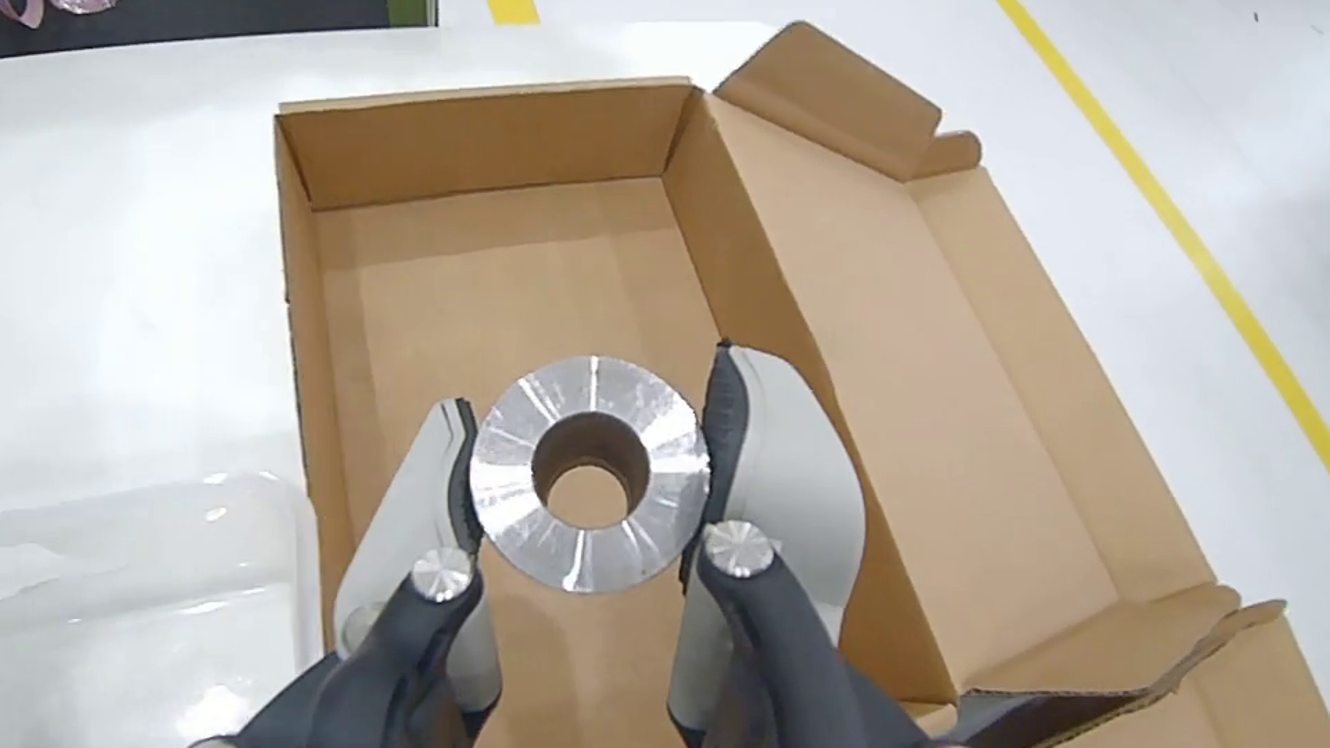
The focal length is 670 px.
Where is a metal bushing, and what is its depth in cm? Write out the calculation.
Pixel: (602, 412)
Edge pixels: (588, 355), (588, 591)
Span in pixels = 591 - 355 = 236 px
Physical span ≈ 4.0 cm
Distance from the camera = focal length · physical span / span in pixels = 670 · 4.0 / 236 = 11.4 cm
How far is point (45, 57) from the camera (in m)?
0.374
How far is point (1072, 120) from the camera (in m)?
1.561
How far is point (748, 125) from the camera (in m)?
0.359
